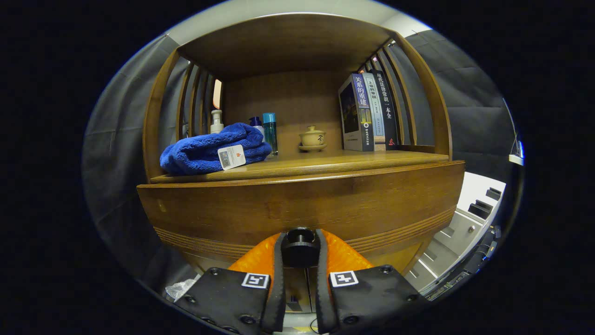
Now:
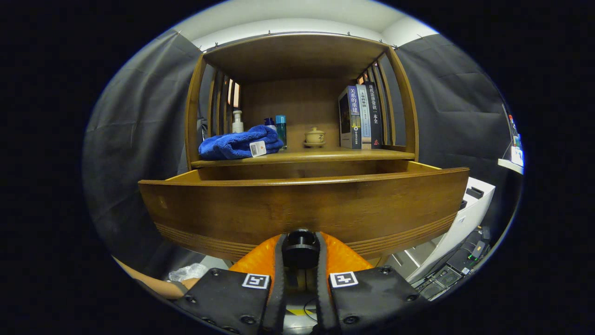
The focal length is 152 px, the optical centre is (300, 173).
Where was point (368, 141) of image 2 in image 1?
[382, 141]
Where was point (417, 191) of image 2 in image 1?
moved
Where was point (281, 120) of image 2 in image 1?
[270, 118]
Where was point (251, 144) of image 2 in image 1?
[220, 151]
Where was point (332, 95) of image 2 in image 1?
[331, 89]
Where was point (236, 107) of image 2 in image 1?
[216, 107]
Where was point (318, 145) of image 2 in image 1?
[317, 149]
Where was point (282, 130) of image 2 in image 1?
[272, 131]
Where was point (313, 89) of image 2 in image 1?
[307, 82]
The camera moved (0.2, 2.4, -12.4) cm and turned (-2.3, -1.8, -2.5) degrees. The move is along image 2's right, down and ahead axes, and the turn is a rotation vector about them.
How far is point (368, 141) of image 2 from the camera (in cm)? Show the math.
In image 1: (382, 141)
Lens distortion: too large to triangulate
Depth by eye ≈ 45.1 cm
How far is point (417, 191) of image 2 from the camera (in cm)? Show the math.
In image 1: it moved, so can't triangulate
Depth by eye ≈ 14.0 cm
